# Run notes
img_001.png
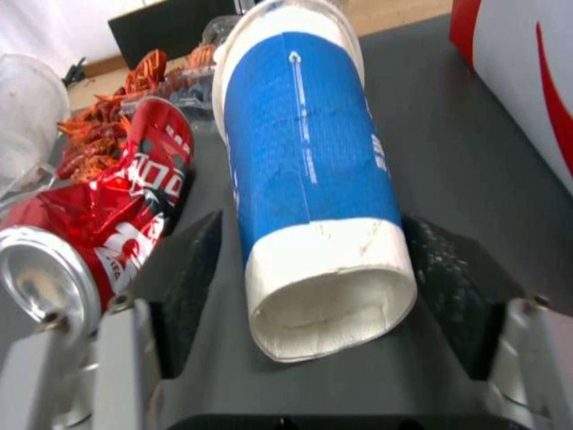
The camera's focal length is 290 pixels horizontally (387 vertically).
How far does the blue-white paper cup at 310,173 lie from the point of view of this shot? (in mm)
104
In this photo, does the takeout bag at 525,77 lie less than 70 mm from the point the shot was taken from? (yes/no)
No
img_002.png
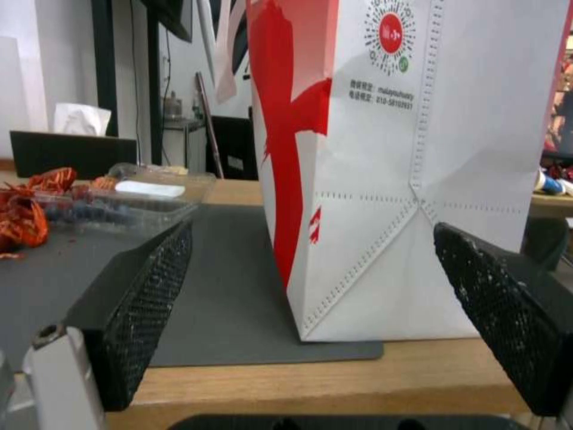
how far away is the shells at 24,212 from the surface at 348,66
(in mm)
449
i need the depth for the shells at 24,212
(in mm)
391
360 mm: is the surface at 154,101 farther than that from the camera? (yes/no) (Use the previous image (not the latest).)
No
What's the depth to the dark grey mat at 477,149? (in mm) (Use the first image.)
180
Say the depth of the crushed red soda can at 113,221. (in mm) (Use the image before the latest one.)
171
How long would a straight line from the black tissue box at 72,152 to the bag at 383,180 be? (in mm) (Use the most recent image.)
726
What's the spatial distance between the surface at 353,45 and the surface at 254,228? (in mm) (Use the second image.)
319
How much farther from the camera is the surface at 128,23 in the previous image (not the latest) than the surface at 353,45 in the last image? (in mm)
354
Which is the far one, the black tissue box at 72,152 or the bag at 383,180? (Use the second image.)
black tissue box
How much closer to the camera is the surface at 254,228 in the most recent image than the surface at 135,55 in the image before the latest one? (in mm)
105
